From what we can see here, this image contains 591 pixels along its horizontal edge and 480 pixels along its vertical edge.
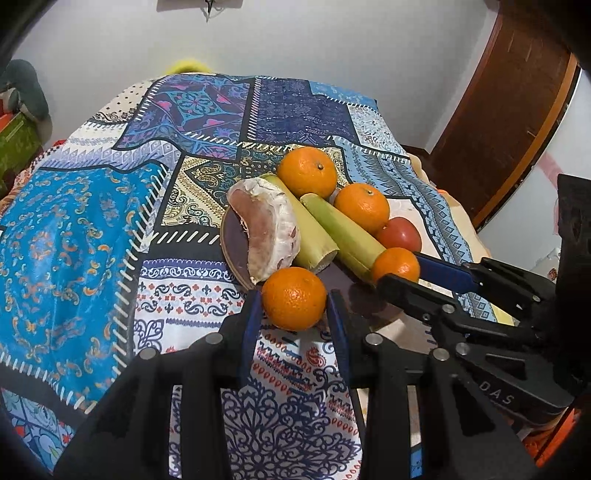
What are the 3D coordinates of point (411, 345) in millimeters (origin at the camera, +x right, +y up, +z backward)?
(108, -101, -176)

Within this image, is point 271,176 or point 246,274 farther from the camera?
point 271,176

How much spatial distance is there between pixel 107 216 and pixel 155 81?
0.323 metres

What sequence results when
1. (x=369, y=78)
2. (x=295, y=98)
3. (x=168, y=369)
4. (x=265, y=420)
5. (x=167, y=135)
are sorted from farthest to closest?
(x=369, y=78)
(x=295, y=98)
(x=167, y=135)
(x=265, y=420)
(x=168, y=369)

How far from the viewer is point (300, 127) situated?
1.171 feet

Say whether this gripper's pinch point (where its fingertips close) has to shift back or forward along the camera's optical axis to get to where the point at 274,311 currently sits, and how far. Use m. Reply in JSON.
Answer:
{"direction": "back", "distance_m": 0.020}

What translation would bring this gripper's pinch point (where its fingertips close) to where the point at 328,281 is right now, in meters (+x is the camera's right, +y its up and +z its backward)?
(0.028, -0.003, -0.061)

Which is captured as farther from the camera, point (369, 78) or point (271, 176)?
point (369, 78)

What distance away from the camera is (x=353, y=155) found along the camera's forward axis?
364 mm

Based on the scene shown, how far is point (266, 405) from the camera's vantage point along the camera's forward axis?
12.4 centimetres

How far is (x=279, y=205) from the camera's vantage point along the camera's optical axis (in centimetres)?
16.1

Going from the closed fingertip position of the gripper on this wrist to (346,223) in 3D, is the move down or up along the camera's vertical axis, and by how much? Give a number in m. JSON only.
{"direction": "up", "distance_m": 0.048}

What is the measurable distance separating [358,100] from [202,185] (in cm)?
43.0

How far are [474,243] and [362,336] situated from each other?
359 millimetres

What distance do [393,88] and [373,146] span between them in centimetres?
134.1

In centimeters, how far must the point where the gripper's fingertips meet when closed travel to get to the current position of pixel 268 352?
5.6

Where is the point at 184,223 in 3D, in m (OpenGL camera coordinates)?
(-0.106, 0.013, -0.196)

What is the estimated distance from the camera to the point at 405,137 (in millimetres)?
1713

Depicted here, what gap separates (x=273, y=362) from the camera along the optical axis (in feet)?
0.481

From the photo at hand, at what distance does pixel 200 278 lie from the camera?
6.52 inches

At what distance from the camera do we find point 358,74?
111.7 centimetres

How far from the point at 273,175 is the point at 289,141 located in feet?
0.485

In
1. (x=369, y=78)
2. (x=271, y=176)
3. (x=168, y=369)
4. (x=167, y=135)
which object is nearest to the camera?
(x=168, y=369)

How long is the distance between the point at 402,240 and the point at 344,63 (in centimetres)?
134.9

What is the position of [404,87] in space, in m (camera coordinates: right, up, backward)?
(0.791, 1.102, -1.254)

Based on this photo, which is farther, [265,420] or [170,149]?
[170,149]

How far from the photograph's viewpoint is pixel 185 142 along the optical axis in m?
0.265
